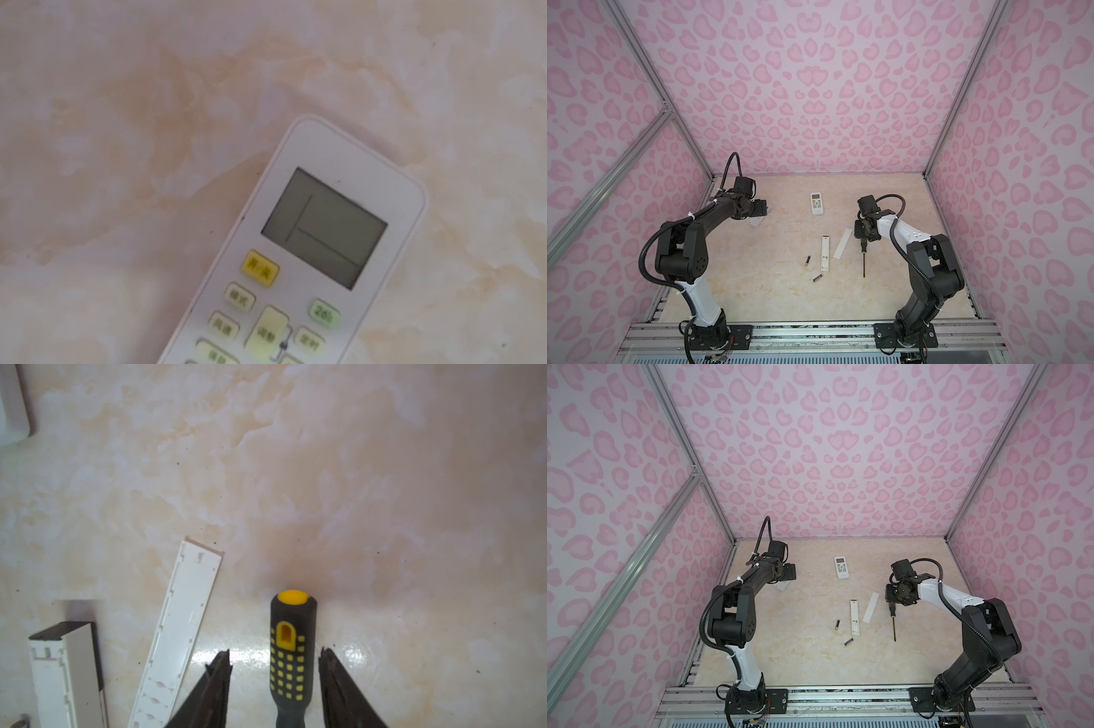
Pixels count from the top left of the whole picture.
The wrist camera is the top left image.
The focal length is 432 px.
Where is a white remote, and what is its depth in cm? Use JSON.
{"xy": [272, 324], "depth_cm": 14.5}
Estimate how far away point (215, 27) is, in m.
0.166
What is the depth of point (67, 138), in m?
0.164
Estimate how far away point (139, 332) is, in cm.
16.2
